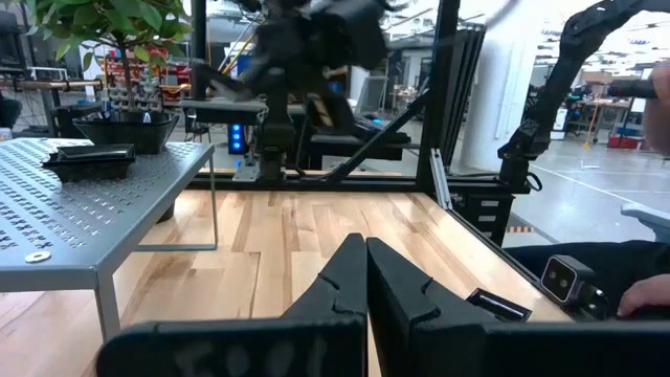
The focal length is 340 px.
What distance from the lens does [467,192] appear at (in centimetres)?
80.4

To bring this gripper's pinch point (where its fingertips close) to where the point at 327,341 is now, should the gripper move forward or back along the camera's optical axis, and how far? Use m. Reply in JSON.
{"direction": "back", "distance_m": 0.073}

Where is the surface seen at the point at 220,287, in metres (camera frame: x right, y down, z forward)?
(-0.153, 0.125, 0.440)

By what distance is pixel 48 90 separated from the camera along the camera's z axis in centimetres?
309.4

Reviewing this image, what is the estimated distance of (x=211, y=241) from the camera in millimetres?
549

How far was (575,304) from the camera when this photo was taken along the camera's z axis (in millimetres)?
417

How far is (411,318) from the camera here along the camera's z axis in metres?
0.062

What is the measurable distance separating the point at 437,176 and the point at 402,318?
737 millimetres

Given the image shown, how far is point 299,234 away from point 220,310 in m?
0.210

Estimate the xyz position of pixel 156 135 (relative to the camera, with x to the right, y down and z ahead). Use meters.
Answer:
(-0.229, -0.071, 0.425)

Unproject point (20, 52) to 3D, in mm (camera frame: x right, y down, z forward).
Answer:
(-2897, -1266, 3067)

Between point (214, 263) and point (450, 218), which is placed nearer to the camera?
point (214, 263)

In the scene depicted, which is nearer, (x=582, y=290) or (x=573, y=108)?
(x=582, y=290)

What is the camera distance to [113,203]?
25.8 centimetres

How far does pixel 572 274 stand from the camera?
41.4 centimetres

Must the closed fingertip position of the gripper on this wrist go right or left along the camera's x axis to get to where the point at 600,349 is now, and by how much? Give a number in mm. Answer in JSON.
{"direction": "right", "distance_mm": 19}

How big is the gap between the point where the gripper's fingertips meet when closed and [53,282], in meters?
0.170

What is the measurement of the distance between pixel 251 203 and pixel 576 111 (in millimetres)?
4368

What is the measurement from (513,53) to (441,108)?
3252 mm

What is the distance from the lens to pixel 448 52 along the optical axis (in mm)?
709

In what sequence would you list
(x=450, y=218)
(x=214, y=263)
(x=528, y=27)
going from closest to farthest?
(x=214, y=263)
(x=450, y=218)
(x=528, y=27)

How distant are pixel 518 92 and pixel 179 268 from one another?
152.34 inches

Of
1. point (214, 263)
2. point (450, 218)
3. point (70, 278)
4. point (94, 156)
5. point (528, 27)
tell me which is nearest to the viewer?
point (70, 278)

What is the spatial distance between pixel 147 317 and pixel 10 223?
0.203 m

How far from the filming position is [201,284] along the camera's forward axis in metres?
0.442

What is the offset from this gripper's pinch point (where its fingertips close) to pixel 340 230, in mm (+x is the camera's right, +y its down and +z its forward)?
(-5, 50, 488)

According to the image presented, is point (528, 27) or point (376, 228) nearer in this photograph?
point (376, 228)
